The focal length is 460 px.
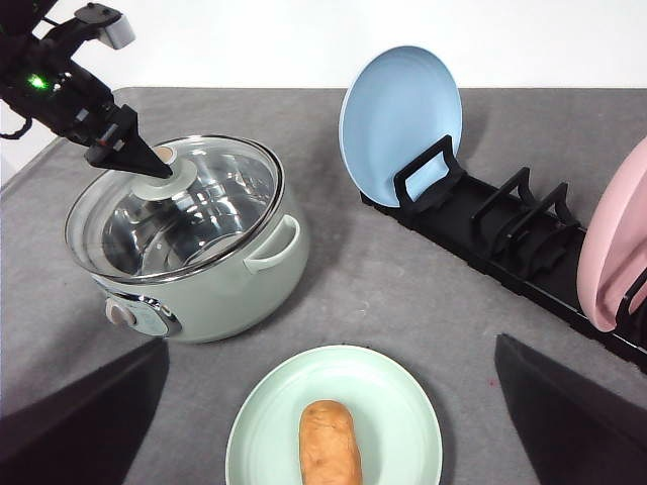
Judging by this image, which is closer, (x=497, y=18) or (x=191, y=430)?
(x=191, y=430)

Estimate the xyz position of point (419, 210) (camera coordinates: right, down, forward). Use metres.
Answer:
(0.114, -0.040, 0.602)

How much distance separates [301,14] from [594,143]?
0.527 m

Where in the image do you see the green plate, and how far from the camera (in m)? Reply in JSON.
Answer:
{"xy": [274, 425], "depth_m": 0.459}

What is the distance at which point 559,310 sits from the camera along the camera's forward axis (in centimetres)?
47.9

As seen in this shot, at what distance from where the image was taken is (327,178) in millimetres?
715

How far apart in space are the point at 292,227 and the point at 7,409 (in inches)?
16.02

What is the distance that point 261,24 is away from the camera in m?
0.854

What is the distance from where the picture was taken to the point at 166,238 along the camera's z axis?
0.599m

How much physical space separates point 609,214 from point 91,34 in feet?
1.550

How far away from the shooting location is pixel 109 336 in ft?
1.927

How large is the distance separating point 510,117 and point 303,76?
0.403 meters

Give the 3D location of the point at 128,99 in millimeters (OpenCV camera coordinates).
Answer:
(-456, -318, 1032)

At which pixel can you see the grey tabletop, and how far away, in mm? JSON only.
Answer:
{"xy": [404, 284], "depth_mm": 554}

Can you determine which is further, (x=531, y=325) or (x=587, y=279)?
(x=531, y=325)

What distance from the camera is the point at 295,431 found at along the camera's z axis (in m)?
0.452

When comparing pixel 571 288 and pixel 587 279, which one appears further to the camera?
pixel 571 288

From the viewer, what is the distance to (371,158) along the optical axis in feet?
1.941

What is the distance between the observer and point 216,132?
0.865 metres
